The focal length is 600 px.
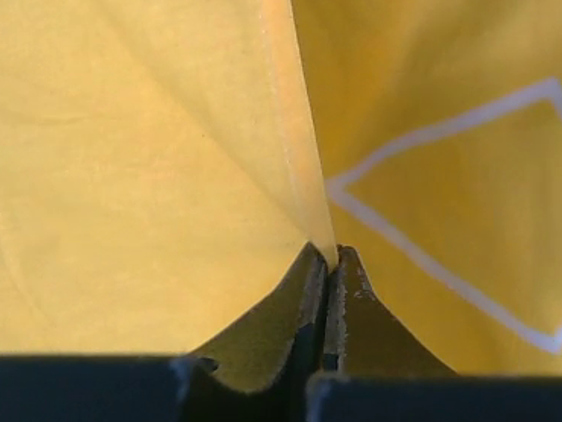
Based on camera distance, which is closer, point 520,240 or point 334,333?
point 334,333

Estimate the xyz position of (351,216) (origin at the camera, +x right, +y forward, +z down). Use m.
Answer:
(0.028, 0.231, 0.002)

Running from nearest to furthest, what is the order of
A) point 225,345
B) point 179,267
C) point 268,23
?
1. point 225,345
2. point 268,23
3. point 179,267

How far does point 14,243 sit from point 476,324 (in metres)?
0.195

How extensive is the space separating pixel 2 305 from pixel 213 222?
0.106 meters

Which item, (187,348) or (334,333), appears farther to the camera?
(187,348)

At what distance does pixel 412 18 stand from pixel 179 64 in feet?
0.283

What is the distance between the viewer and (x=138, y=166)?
0.793 feet

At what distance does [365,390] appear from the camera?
0.108 ft

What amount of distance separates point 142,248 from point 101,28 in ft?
0.288

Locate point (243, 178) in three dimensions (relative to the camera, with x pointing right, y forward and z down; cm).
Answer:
(-1.4, 23.5, -1.3)

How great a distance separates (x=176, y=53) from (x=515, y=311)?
0.166m

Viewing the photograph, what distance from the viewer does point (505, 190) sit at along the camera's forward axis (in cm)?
21.8

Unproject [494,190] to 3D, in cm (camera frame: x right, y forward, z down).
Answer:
(8.1, 21.8, -0.8)

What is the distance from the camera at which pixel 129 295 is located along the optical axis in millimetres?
262

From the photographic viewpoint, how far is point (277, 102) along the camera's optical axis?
21.9 centimetres

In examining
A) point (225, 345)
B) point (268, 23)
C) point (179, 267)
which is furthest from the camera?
point (179, 267)

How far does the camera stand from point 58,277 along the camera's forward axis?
266mm

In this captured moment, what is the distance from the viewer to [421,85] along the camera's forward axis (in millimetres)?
212

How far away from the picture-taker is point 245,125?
0.225m

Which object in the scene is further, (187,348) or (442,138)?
(187,348)

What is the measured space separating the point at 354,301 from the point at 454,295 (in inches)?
5.72

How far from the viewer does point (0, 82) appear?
0.242 metres
